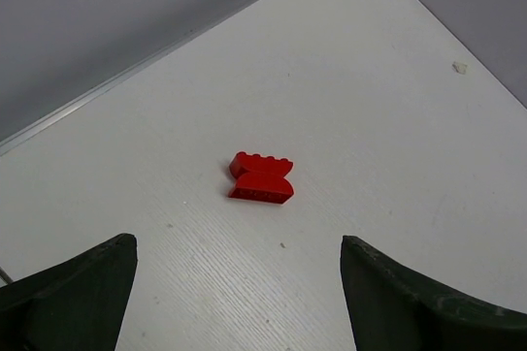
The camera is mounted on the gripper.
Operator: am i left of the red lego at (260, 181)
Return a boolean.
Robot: True
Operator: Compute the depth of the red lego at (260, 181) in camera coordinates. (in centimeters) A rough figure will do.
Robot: Approx. 39 cm
